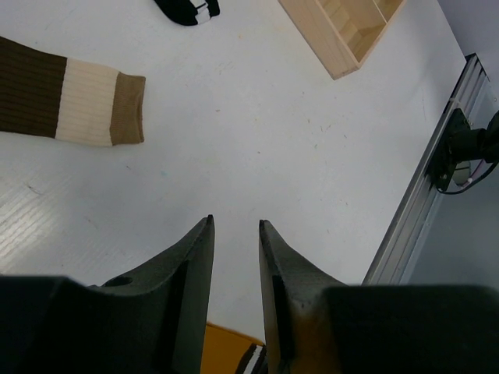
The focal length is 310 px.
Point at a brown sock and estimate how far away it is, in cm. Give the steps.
Position in the image: (59, 97)
Opposite edges: (63, 139), (76, 60)
Span in the image = √((76 - 63)² + (139 - 60)²) = 80 px
Real span ≈ 7.7 cm
Depth = focal length · real span / span in the image = 310 · 7.7 / 80 = 29.8 cm
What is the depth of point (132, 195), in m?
0.32
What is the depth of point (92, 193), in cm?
29.7
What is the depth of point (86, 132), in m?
0.29
